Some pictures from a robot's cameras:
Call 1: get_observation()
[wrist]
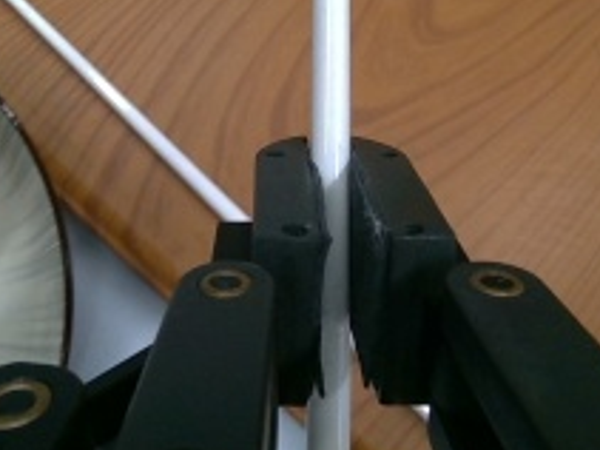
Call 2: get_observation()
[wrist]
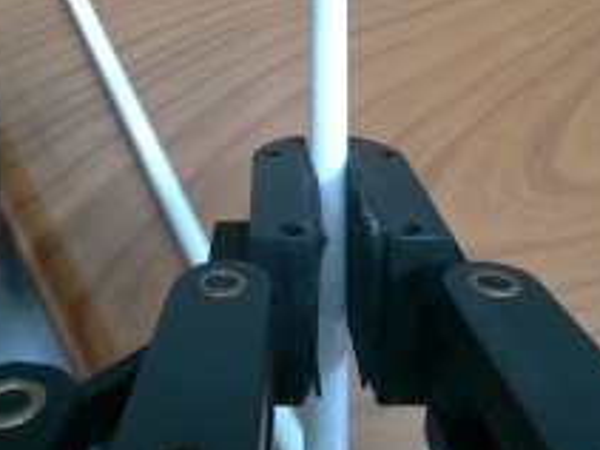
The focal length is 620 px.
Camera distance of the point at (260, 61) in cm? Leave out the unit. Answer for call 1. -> 20.4
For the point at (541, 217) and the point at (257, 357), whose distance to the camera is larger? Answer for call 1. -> point at (541, 217)
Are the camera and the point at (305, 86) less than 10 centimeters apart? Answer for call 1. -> no
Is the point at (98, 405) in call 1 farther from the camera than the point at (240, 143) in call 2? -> no
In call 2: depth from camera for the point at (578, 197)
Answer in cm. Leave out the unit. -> 17.4
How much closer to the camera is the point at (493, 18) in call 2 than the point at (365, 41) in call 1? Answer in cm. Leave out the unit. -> 2.8
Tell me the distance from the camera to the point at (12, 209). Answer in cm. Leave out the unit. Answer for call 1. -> 17.0
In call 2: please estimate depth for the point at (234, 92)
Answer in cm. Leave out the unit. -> 15.2
